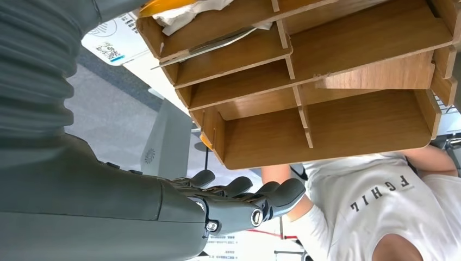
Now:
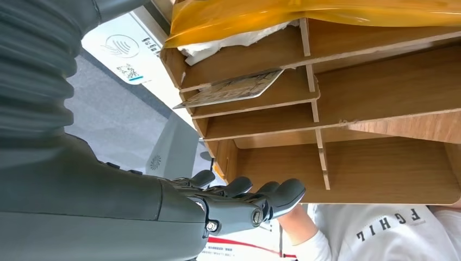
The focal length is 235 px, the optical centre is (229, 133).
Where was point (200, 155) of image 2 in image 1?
[194, 147]
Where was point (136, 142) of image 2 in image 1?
[128, 139]
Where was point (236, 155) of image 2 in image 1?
[223, 126]
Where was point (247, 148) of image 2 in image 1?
[233, 119]
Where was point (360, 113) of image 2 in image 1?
[332, 66]
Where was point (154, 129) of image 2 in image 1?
[146, 124]
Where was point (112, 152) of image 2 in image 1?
[105, 151]
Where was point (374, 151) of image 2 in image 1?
[352, 108]
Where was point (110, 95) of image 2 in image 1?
[97, 93]
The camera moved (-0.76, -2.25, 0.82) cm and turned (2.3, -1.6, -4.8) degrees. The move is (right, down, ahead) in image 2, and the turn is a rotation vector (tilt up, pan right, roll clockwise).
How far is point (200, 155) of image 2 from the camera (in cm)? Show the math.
Match in image 1: (194, 147)
Lens distortion: small
Corrected for the turn = (194, 147) rotated by (-2.3, 1.6, 4.8) degrees = (199, 154)
Shift in x = 199 − 200 = -1 px, too small to triangulate
Estimated depth ≈ 264.7 cm
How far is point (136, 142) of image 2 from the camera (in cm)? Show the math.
Match in image 1: (128, 139)
Lens distortion: small
Corrected for the turn = (128, 139) rotated by (-2.3, 1.6, 4.8) degrees = (135, 140)
Shift in y = 140 − 142 = -2 px, too small to triangulate
Estimated depth ≈ 252.5 cm
